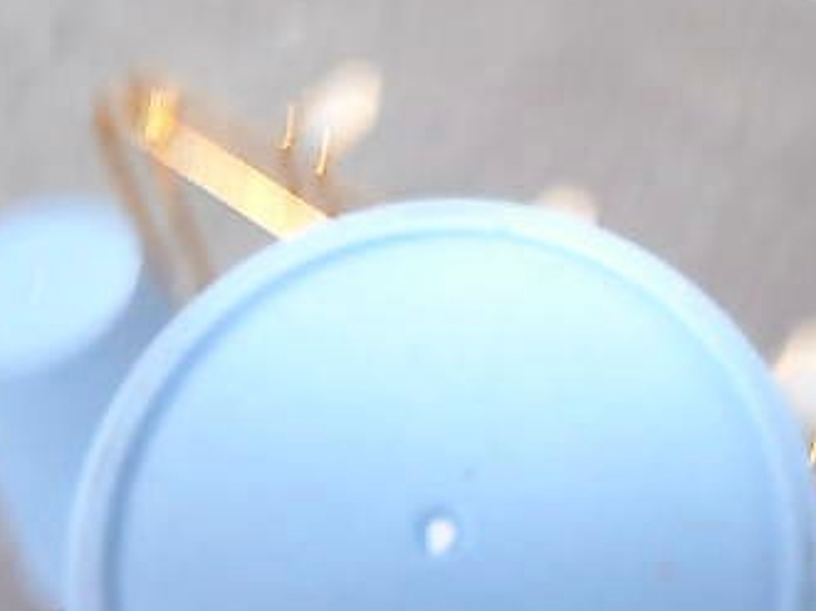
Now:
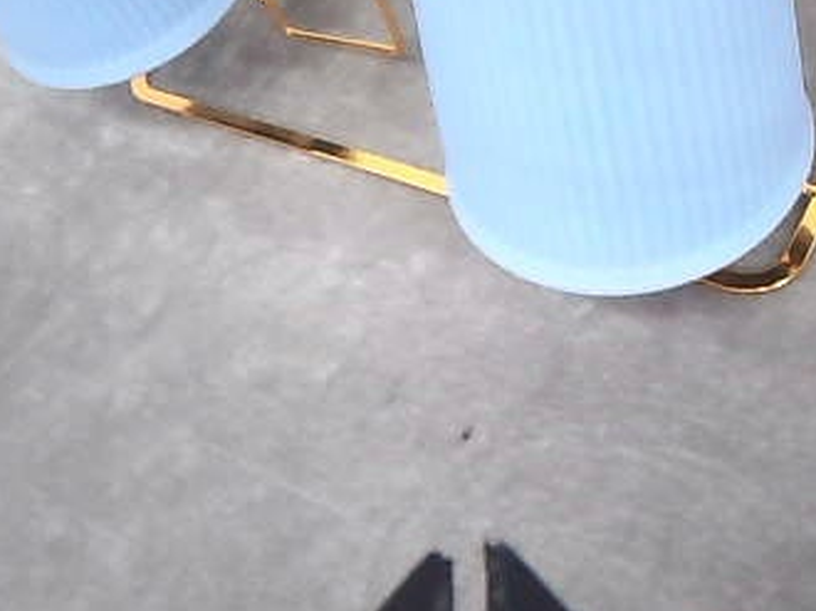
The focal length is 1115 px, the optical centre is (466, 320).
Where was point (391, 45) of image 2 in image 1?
hidden
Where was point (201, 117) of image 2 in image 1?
hidden
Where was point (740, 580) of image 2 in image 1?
out of view
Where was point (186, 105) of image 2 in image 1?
hidden
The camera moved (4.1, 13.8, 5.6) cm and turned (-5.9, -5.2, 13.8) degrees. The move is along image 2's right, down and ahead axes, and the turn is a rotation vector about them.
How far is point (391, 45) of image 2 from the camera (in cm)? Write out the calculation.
Match in image 1: hidden, so can't triangulate
Depth ≈ 35.1 cm
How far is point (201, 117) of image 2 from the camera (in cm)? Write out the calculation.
Match in image 1: hidden, so can't triangulate
Depth ≈ 35.7 cm
